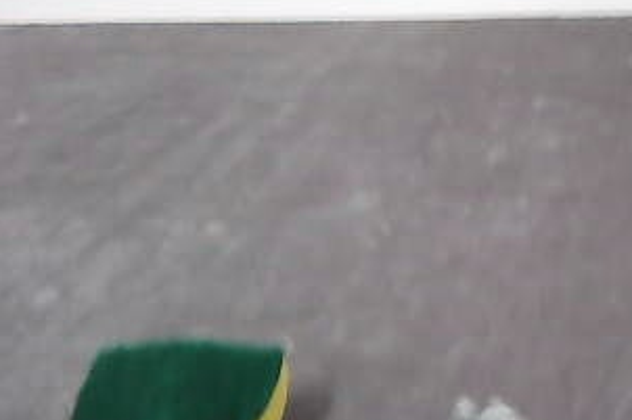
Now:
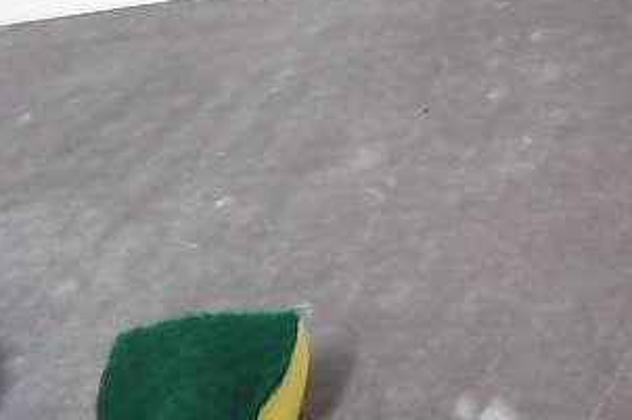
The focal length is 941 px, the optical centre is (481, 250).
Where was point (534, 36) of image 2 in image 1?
[536, 104]
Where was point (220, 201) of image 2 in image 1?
[212, 227]
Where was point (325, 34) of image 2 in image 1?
[331, 75]
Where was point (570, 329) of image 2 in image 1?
[550, 396]
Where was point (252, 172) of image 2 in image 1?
[246, 202]
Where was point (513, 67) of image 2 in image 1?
[514, 132]
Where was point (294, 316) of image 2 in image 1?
[279, 351]
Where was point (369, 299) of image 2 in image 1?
[352, 343]
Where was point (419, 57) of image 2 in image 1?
[423, 110]
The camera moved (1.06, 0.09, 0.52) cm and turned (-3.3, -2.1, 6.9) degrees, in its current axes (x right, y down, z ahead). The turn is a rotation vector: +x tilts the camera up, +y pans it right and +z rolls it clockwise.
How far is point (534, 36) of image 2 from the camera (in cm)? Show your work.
Match in image 1: (536, 104)
Lens distortion: small
With the camera's turn undone = (536, 104) rotated by (3.3, 2.1, -6.9) degrees = (550, 40)
Disparity in x = 550 - 534 = 16 px
Pixels from centre = 550 - 481 = 69 px
Depth = (focal length × move right - pixels from centre × move ahead) / disparity = (941 × 1.06 - 69 × 0.52) / 16 = (997.46 - 35.88) / 16 = 961.58 / 16 = 60.1 cm
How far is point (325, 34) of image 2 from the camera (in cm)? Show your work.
Match in image 1: (331, 75)
Lens distortion: small
With the camera's turn undone = (331, 75) rotated by (3.3, 2.1, -6.9) degrees = (341, 37)
Disparity in x = 341 - 325 = 16 px
Pixels from centre = 341 - 481 = -140 px
Depth = (focal length × move right - pixels from centre × move ahead) / disparity = (941 × 1.06 - (-140) × 0.52) / 16 = (997.46 - (-72.8)) / 16 = 1070.26 / 16 = 66.9 cm
